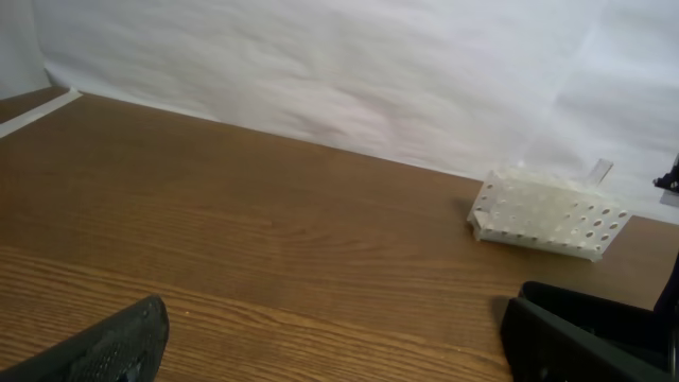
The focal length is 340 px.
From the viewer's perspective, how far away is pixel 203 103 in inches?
24.79

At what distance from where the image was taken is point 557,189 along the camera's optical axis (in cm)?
43.0

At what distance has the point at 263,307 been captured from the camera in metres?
0.305

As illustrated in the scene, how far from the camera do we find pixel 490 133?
0.594m

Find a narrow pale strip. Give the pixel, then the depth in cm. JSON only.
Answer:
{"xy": [38, 113], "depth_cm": 53.8}

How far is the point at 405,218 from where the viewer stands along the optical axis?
480mm

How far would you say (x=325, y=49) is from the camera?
21.95 inches

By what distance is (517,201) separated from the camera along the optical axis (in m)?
0.438

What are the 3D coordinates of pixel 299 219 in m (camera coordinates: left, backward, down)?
(0.040, -0.429, 0.034)

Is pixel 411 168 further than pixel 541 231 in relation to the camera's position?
Yes

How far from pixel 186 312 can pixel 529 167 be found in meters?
0.600

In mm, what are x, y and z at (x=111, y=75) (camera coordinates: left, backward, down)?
(405, -628, -214)

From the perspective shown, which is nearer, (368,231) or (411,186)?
(368,231)

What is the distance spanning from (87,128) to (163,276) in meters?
0.353

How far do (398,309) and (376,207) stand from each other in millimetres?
180

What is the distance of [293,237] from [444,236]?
0.203m

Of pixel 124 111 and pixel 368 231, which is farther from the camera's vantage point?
pixel 124 111

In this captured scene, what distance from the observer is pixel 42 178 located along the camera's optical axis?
401mm
